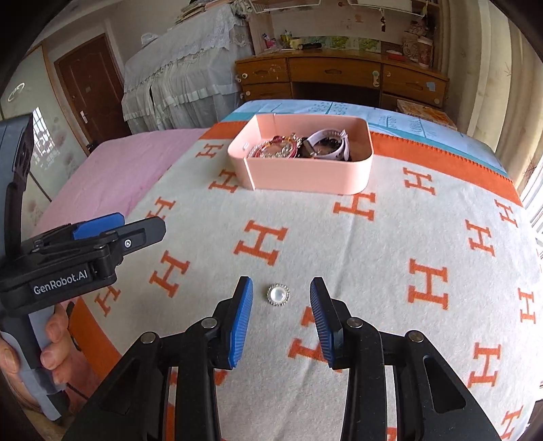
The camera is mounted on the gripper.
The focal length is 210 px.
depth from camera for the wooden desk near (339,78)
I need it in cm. Maybe 81.7cm.
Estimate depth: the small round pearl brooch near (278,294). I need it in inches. It's about 6.8in away.
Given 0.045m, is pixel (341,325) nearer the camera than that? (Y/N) N
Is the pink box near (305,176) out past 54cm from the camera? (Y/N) N
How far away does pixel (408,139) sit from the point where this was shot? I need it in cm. Close to 29.2cm.
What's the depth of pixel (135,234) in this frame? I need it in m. Approximately 0.110m.
